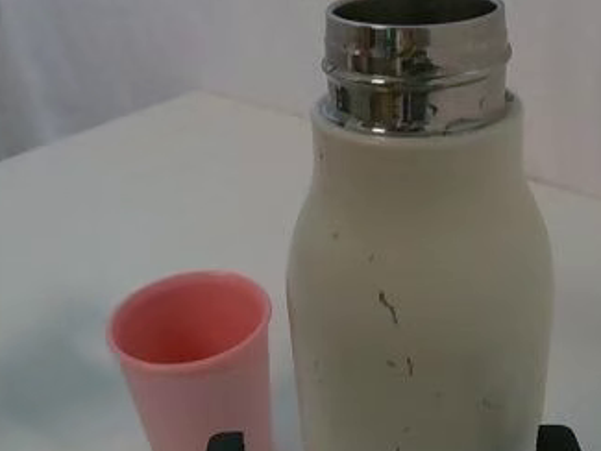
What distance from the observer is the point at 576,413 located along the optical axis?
1.137ft

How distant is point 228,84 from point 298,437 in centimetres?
48.2

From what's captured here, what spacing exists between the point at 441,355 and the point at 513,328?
0.068 feet

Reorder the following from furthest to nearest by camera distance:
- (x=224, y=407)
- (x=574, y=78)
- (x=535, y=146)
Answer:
(x=535, y=146) > (x=574, y=78) > (x=224, y=407)

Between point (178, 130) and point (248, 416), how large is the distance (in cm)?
47.2

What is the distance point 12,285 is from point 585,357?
366 mm

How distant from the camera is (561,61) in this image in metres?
0.50

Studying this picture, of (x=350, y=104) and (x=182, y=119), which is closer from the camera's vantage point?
(x=350, y=104)

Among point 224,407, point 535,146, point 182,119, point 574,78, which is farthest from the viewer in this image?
point 182,119

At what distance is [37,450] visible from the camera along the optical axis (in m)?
0.36

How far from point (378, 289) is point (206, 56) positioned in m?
0.64

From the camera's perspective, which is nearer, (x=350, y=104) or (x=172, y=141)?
(x=350, y=104)

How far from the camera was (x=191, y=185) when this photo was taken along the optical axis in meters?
0.62

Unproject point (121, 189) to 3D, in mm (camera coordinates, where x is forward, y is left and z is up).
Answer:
(621, 148, 30)

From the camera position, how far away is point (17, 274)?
20.29 inches

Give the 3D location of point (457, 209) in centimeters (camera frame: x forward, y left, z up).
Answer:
(15.1, -3.3, 0.3)

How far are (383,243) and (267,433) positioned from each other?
194 millimetres

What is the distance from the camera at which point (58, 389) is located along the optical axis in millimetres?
402

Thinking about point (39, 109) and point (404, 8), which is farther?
point (39, 109)

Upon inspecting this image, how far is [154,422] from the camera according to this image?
0.30 metres

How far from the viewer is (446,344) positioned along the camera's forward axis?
0.16 metres

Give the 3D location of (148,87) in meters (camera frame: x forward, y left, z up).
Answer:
(0.857, 0.174, 0.160)

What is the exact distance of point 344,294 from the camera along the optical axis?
161mm
